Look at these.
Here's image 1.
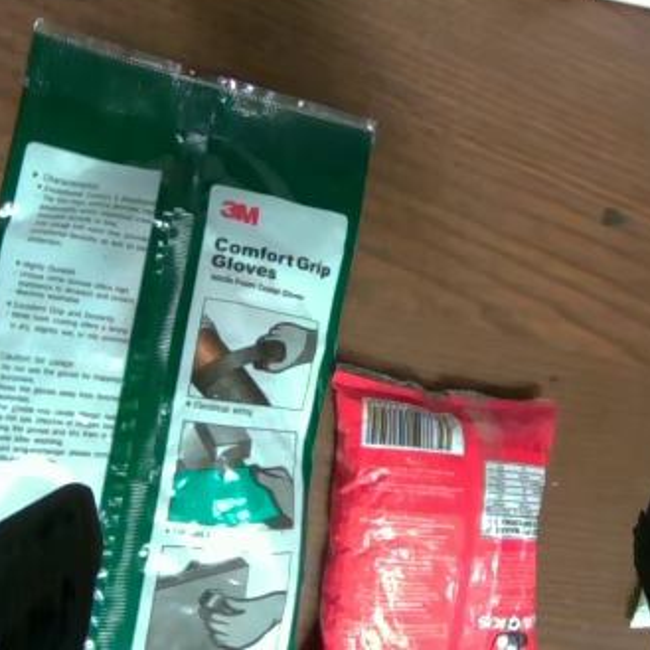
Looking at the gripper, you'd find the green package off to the left in this shot.
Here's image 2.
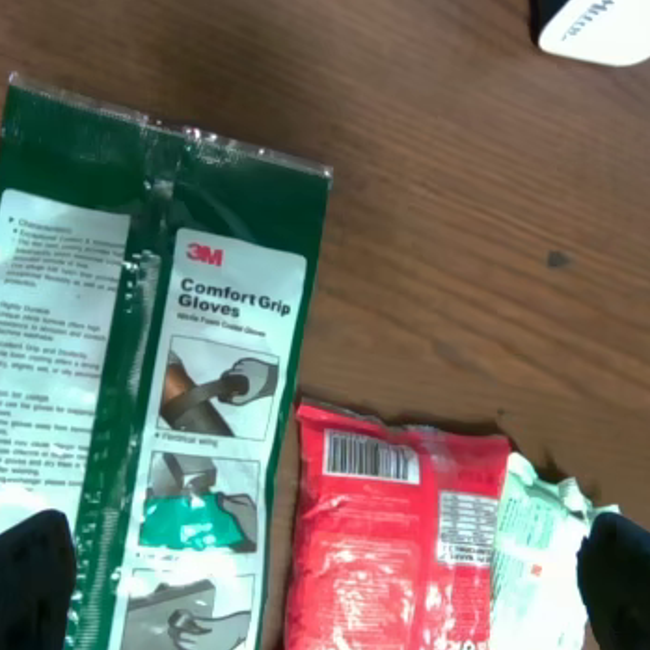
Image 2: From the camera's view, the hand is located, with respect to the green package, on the right.
